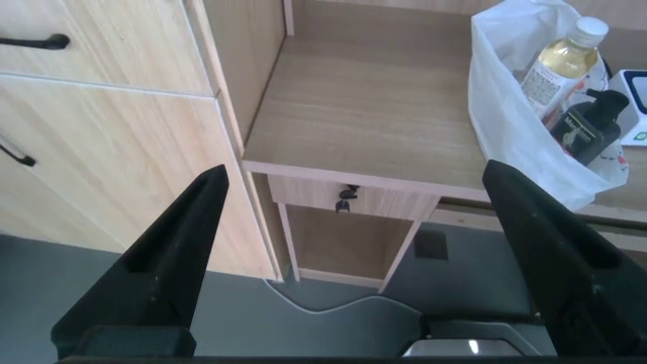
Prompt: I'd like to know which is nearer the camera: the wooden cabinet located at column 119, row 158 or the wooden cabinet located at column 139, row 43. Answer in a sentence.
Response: Of the wooden cabinet located at column 119, row 158 and the wooden cabinet located at column 139, row 43, the one in front from the camera's view is the wooden cabinet located at column 139, row 43.

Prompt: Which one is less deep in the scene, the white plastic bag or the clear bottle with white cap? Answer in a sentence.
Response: Of the white plastic bag and the clear bottle with white cap, the one in front from the camera's view is the clear bottle with white cap.

